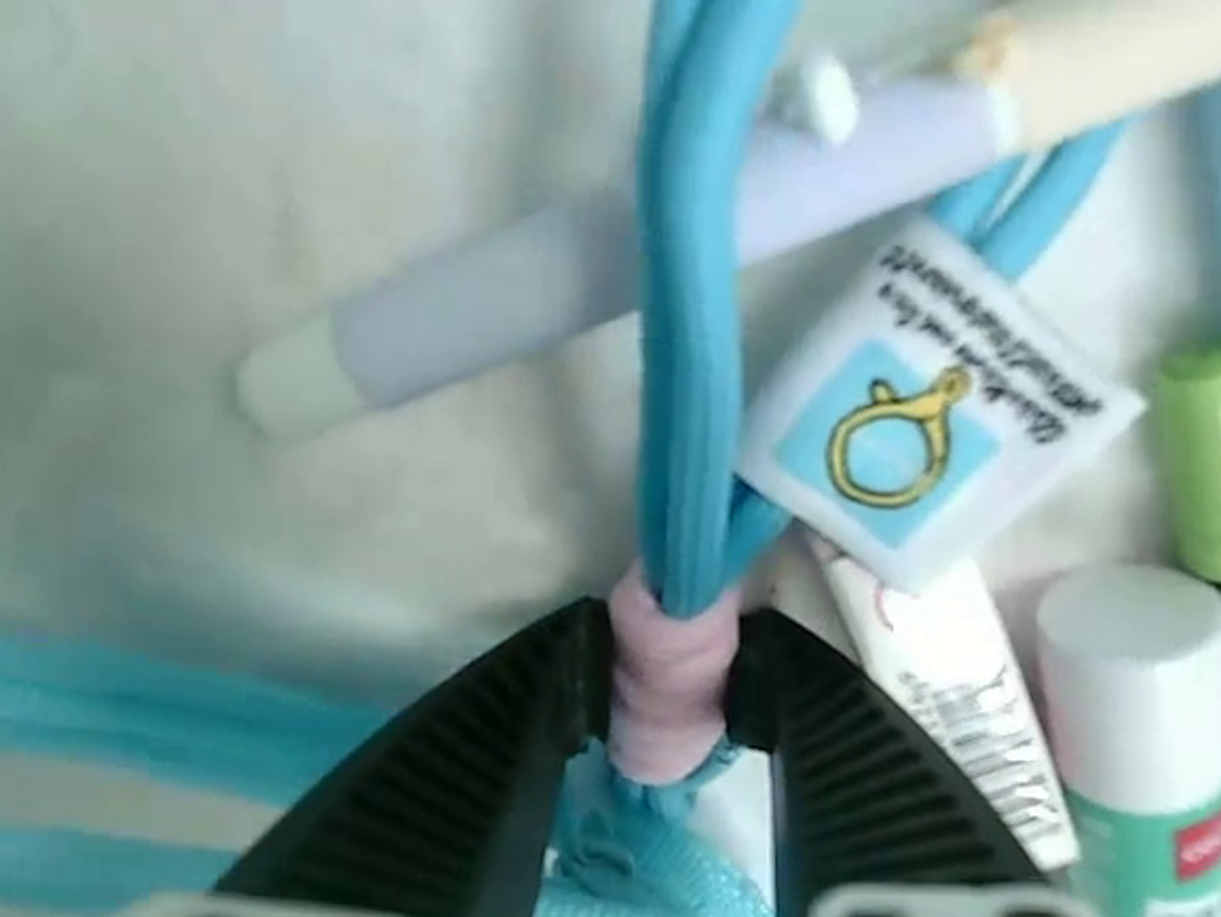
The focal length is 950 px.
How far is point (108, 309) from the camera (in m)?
0.13
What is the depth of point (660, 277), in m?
0.10
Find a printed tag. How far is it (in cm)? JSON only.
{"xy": [932, 406], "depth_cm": 11.9}
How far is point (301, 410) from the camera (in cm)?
12.7
